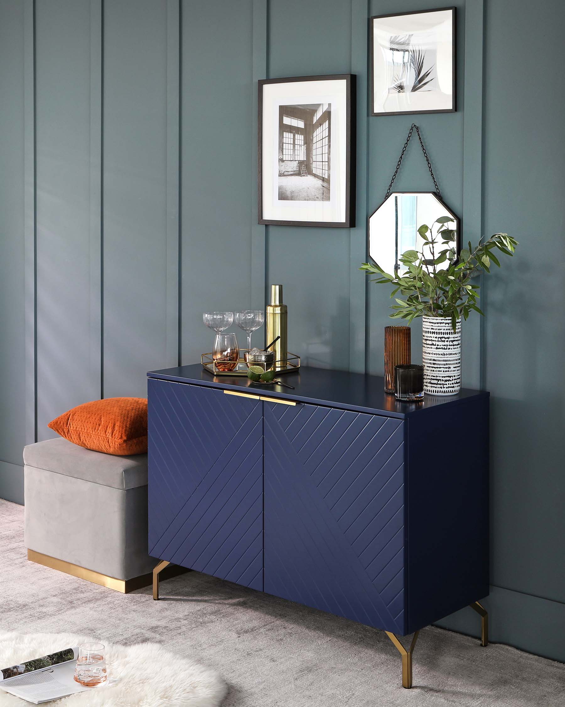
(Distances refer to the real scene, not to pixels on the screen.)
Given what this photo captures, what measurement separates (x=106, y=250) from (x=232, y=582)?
1.73m

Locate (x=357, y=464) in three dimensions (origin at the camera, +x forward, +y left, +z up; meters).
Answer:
(2.74, -0.24, -0.35)

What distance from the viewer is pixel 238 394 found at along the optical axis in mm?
3025

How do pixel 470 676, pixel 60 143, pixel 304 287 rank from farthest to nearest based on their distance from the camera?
pixel 60 143
pixel 304 287
pixel 470 676

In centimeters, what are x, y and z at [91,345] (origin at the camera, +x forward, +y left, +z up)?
(424, 93, 4)

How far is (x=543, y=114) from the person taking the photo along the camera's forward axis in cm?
278

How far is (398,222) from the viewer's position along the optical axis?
3.12 meters

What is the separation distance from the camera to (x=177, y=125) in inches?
149

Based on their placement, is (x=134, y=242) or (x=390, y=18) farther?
(x=134, y=242)

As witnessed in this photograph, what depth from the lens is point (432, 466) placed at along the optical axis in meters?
2.71

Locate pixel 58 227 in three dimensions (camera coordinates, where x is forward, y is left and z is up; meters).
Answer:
(4.33, 1.11, 0.63)

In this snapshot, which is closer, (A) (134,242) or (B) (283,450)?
(B) (283,450)

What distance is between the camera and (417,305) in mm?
2867

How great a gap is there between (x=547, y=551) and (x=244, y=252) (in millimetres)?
1653

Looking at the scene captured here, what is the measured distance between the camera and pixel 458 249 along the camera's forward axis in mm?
2977

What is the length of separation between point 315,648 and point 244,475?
628 mm

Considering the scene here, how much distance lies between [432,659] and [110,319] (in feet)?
7.12

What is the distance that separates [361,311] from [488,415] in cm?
64

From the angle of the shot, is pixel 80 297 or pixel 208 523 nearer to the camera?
pixel 208 523

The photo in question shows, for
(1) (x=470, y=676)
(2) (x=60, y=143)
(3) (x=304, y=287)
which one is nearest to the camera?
(1) (x=470, y=676)

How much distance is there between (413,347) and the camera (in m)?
3.15

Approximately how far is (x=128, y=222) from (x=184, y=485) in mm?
1387

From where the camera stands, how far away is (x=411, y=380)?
9.00 ft
